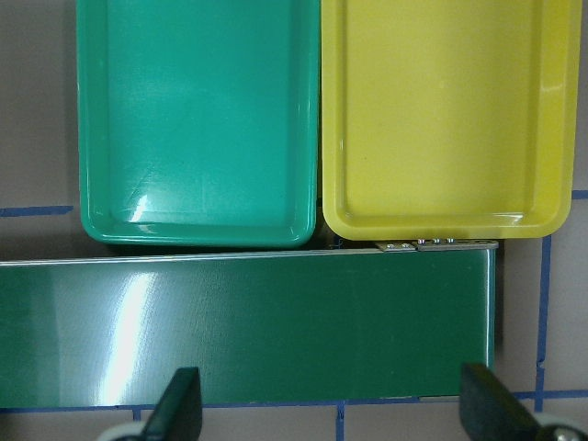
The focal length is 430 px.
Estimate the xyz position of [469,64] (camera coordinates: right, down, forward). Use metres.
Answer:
(0.189, -0.169, 0.463)

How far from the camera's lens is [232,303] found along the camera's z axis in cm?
42.2

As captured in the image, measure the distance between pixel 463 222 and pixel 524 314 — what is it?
0.139 m

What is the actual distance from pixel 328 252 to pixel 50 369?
307 millimetres

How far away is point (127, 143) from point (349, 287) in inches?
11.34

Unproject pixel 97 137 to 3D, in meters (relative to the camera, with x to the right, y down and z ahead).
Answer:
(-0.215, -0.090, 0.463)

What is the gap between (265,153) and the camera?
474mm

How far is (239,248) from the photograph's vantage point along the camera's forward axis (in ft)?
1.578

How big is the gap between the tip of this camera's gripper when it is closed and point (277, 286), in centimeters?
26.1

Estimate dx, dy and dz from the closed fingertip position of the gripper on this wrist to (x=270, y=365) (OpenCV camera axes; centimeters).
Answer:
(-3.7, 8.8, 26.9)

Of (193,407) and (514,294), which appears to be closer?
(193,407)

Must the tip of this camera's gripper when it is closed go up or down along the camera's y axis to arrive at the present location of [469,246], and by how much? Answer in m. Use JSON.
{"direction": "up", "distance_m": 0.032}

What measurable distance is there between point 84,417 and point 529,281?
0.553 meters

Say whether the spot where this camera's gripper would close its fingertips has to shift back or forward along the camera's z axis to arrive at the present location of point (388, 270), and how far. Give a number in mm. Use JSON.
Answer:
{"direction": "forward", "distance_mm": 257}

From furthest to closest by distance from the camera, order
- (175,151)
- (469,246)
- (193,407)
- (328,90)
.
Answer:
(175,151) > (328,90) > (469,246) > (193,407)

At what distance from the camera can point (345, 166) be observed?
47.5 cm

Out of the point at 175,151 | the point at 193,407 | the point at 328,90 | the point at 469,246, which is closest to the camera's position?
the point at 193,407

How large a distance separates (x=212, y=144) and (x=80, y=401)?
0.302 metres

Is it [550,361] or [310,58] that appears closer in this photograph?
[310,58]

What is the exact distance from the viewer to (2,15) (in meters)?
0.462

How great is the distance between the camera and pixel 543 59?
1.495ft

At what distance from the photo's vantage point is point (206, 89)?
1.533 ft

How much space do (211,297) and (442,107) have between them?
319 millimetres

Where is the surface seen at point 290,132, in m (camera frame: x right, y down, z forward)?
(-0.006, -0.097, 0.471)

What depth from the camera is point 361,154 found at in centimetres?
47.4

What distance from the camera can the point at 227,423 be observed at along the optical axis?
20.26 inches
